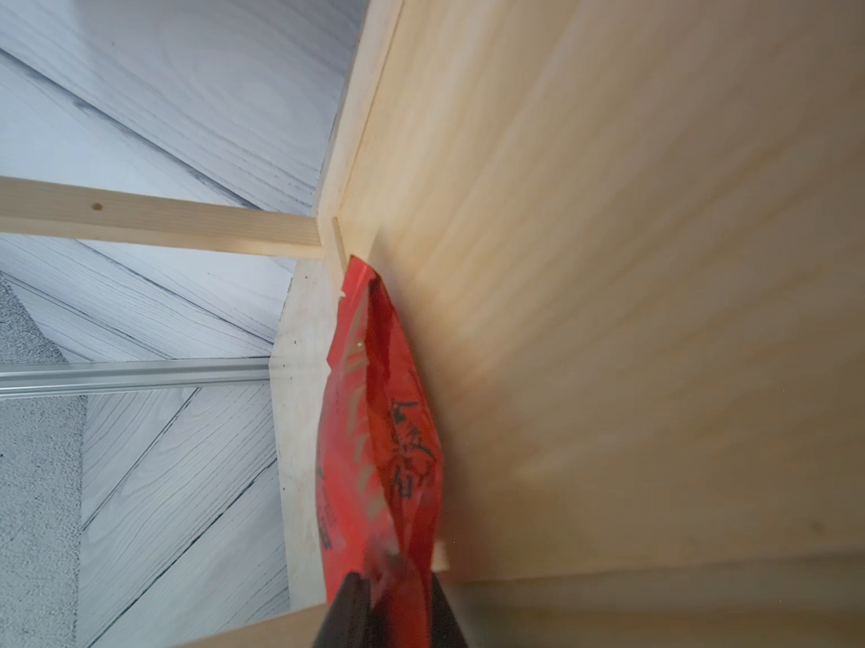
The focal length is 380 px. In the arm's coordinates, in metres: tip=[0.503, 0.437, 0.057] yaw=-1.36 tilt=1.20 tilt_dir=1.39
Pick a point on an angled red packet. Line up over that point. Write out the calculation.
Angled red packet: at (377, 456)
Where the gripper would land: (448, 563)
Gap right in the image ≈ 0.002 m
Gap up in the image ≈ 0.030 m
Image right, in the arm's axes = (cos(yaw), sin(yaw)) = (cos(-1.36), sin(-1.36)) = (0.209, -0.978)
Image up, in the arm's axes = (-sin(yaw), cos(yaw)) = (0.978, 0.209)
Move = gap right · image right + gap up · image up = 0.002 · (0.209, -0.978) + 0.030 · (0.978, 0.209) = (0.030, 0.004) m
New position = tip + move = (0.503, 0.437) + (0.030, 0.004) = (0.533, 0.441) m
Distance to move = √(0.030² + 0.004²) = 0.030 m
Already lined up (within 0.02 m)? 0.030 ≥ 0.02, so no
